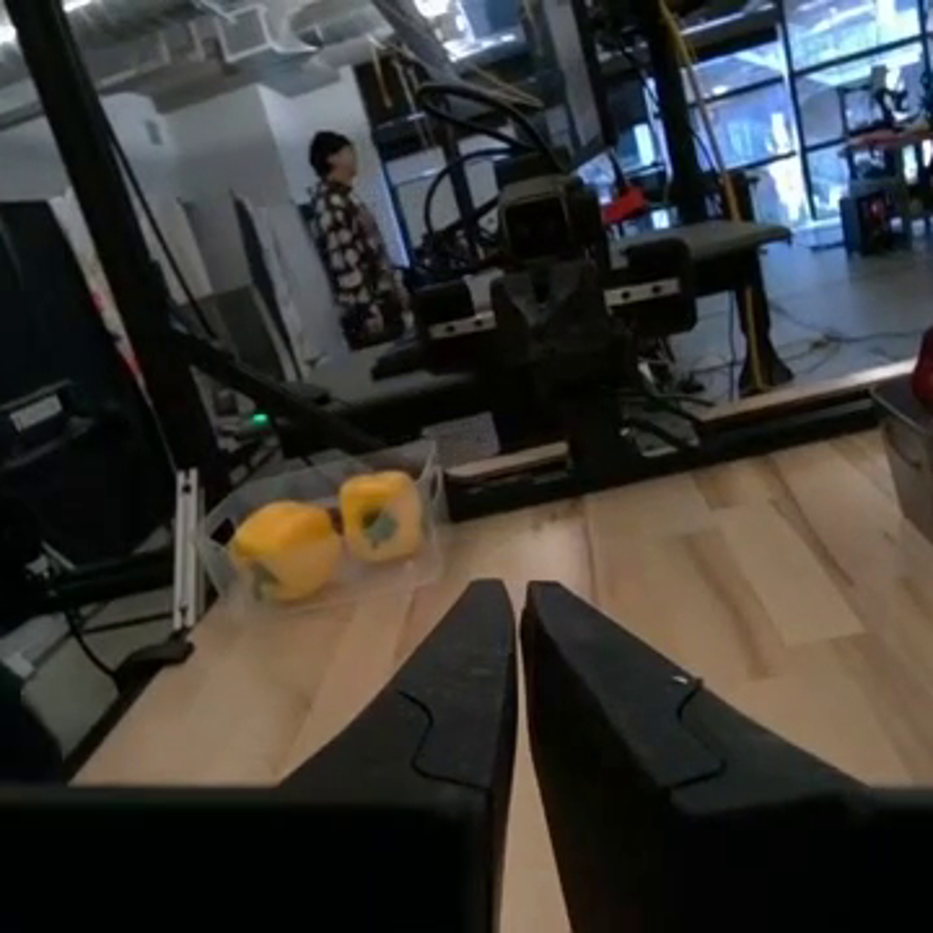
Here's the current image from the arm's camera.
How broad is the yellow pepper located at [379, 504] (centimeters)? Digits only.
6.2

